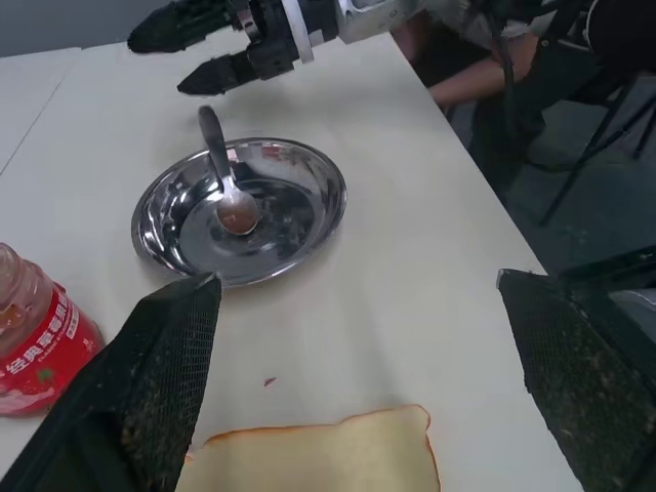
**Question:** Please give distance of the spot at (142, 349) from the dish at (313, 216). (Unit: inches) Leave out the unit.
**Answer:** 8.4

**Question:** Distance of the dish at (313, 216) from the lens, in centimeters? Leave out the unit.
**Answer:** 27.2

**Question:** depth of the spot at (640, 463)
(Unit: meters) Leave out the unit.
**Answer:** 0.060

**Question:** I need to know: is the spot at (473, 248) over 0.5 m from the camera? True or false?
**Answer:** false

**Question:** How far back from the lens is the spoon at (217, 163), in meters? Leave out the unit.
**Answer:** 0.270

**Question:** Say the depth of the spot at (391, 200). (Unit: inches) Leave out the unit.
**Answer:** 11.3

